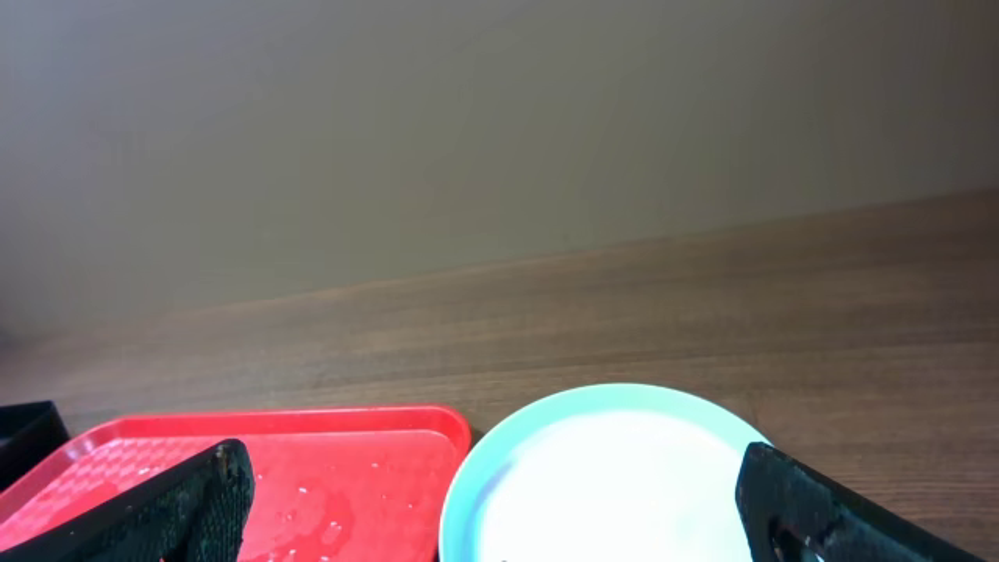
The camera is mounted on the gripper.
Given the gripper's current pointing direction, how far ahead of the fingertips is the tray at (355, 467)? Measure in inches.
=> 8.2
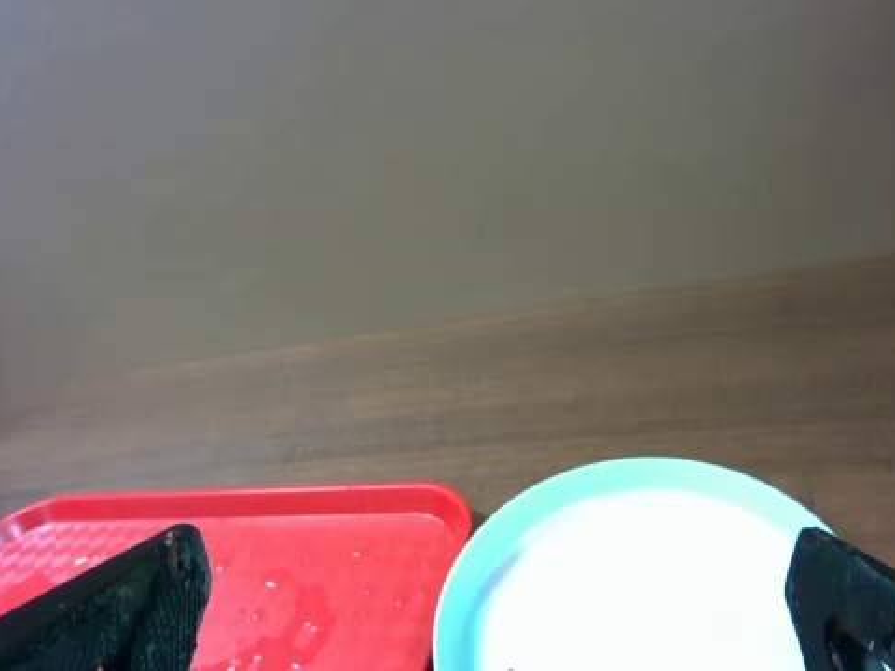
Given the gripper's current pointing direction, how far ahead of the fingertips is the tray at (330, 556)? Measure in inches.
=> 8.3
